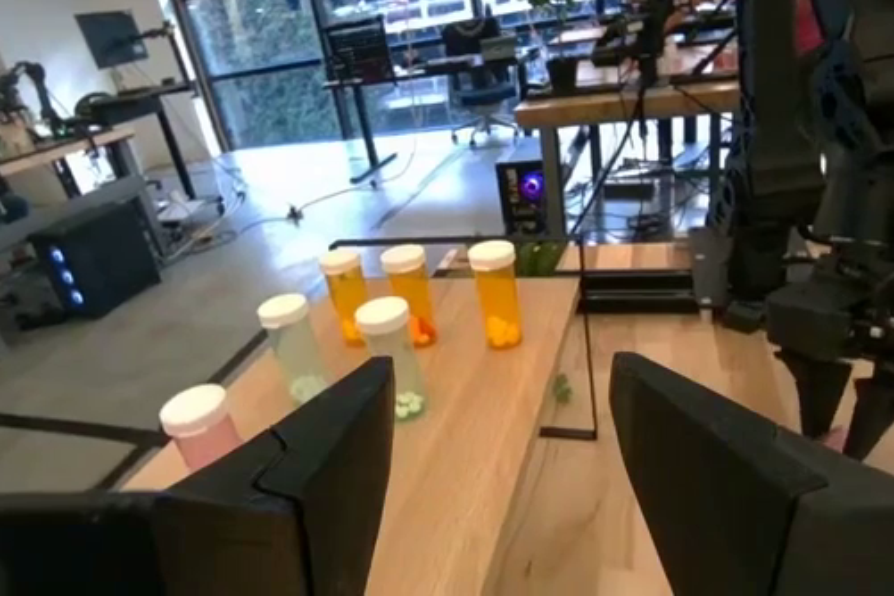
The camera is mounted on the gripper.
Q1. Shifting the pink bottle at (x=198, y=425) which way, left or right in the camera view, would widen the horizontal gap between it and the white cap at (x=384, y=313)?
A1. left

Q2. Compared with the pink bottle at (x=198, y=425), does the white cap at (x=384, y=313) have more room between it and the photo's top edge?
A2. no

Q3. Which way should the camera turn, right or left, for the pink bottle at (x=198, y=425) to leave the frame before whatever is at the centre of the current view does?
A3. right

